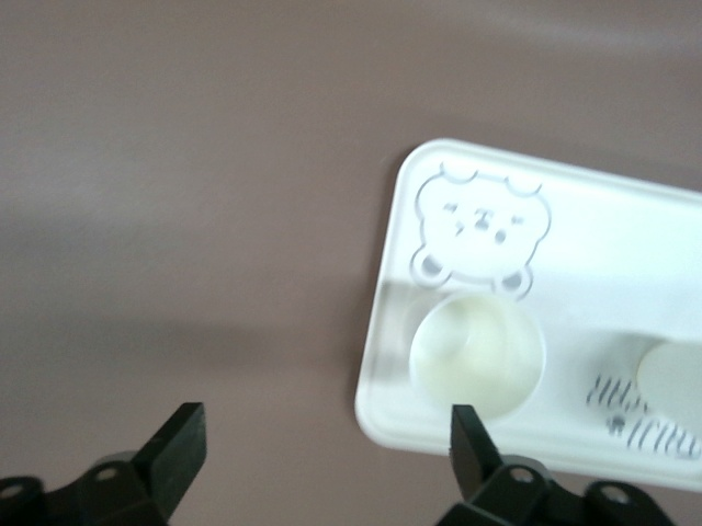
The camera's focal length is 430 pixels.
From this vantage point, how far off is the spot at 440,432? (Unit: inches) Tell me briefly. Answer: Along the camera's viewing axis, the spot at 440,432 is 12.0 inches out.
How distant is the spot at 624,137 from the spot at 434,384? (Unit: inches) Tell me briefly. Answer: The Euclidean distance from the spot at 434,384 to the spot at 624,137 measures 9.1 inches.
what depth is the spot at 210,249 at
(Unit: inches) Tell me briefly. Answer: From the viewpoint of this photo, the spot at 210,249 is 11.7 inches away.
